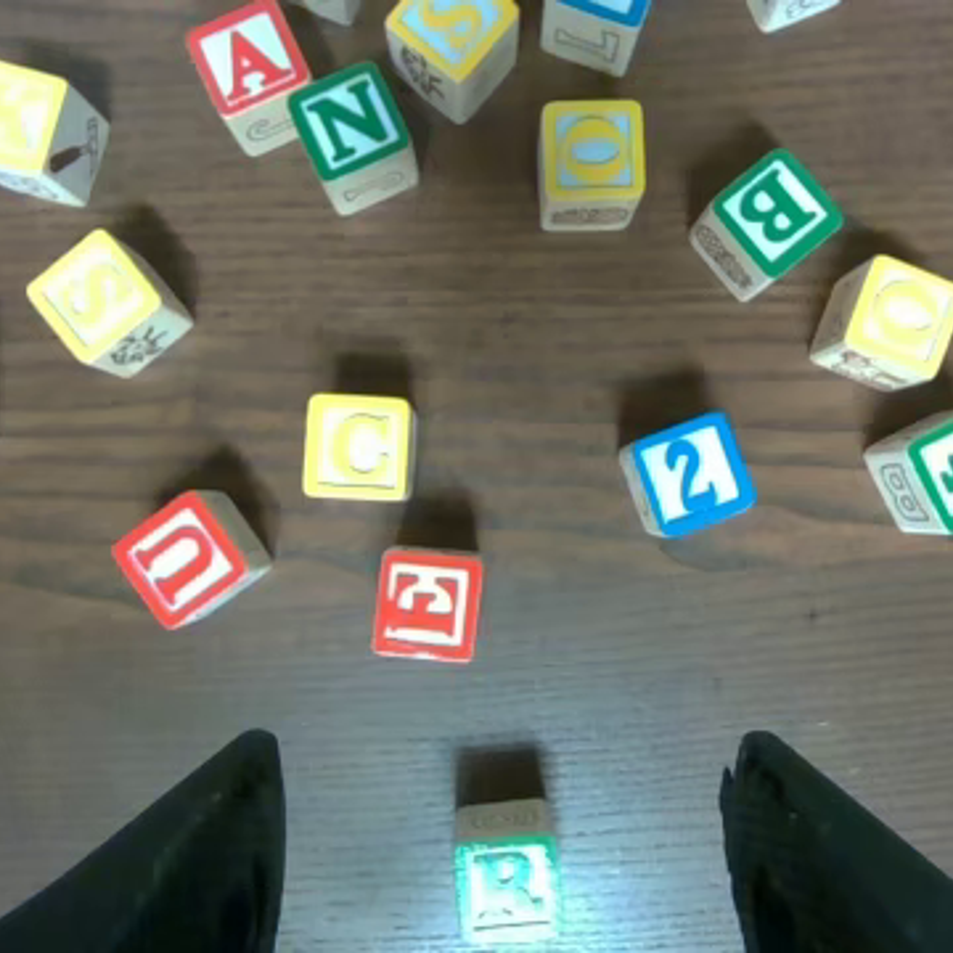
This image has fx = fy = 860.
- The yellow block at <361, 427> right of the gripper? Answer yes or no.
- No
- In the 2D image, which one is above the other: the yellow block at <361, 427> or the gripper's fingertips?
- The yellow block at <361, 427>
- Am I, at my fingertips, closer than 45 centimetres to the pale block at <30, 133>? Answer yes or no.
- Yes
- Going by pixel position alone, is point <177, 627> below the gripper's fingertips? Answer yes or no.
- No
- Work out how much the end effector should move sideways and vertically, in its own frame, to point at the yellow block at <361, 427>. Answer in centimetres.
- Left: 3.9 centimetres, down: 2.4 centimetres
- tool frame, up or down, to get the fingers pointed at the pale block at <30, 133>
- Up
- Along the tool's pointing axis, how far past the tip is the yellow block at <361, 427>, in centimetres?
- Approximately 16.0 centimetres
